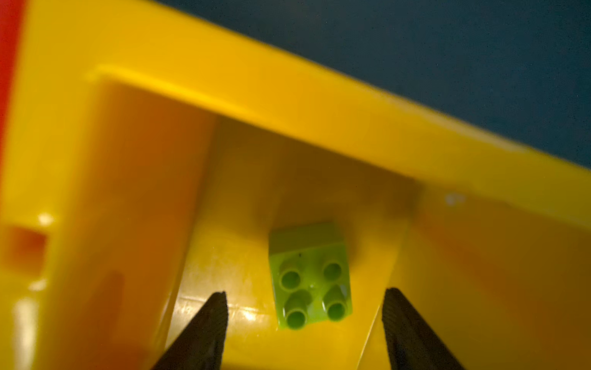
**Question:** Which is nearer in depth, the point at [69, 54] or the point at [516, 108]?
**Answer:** the point at [69, 54]

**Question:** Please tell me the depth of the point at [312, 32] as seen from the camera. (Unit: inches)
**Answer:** about 4.1 in

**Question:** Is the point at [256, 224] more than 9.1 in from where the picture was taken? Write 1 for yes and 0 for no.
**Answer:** 0

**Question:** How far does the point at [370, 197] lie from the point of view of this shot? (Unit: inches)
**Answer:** about 4.7 in

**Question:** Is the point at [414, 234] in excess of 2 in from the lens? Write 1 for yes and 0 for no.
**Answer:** 1

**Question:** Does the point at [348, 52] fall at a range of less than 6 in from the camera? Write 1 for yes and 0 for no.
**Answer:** 1

